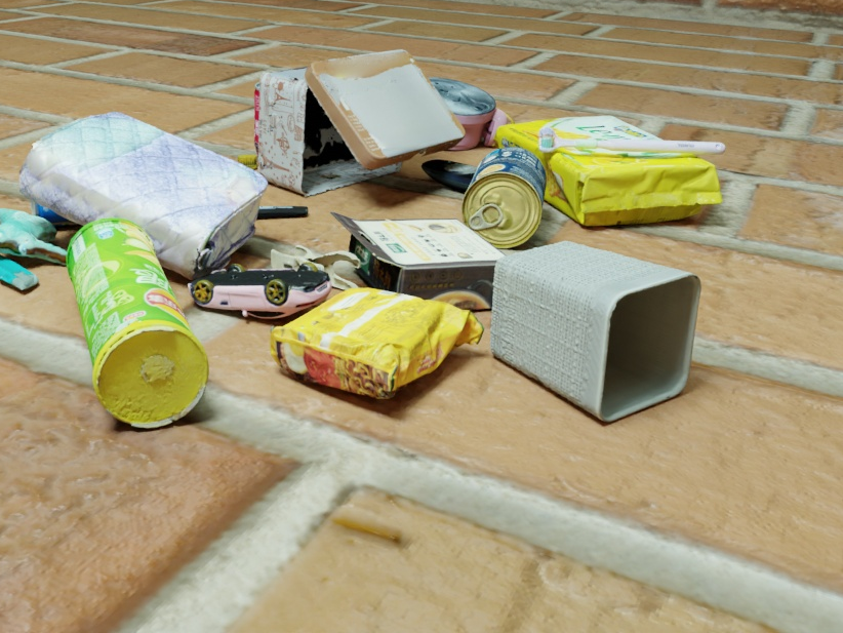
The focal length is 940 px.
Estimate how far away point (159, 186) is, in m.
0.811
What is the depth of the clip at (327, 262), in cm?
80.5
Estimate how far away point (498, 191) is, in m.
0.899
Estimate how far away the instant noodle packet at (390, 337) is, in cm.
66.8
